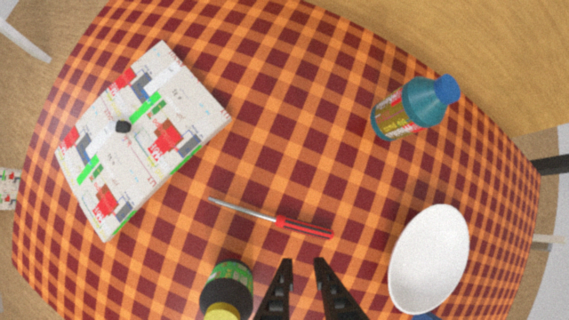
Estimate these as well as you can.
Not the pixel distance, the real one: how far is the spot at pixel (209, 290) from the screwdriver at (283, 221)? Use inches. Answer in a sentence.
A string stretched from the spot at pixel (209, 290) to the screwdriver at (283, 221) would measure 4.6 in.
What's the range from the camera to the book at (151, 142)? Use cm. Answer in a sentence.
Looking through the camera, the book at (151, 142) is about 24.9 cm away.
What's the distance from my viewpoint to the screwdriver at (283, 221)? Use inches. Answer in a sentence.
The camera sees the screwdriver at (283, 221) at a depth of 10.2 in.
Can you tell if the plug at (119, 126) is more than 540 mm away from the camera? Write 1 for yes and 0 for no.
0
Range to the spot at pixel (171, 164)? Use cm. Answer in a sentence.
The distance from the camera to the spot at pixel (171, 164) is 25.0 cm.
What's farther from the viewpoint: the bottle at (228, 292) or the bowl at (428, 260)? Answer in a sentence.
Of the bottle at (228, 292) and the bowl at (428, 260), the more distant from the viewpoint is the bowl.
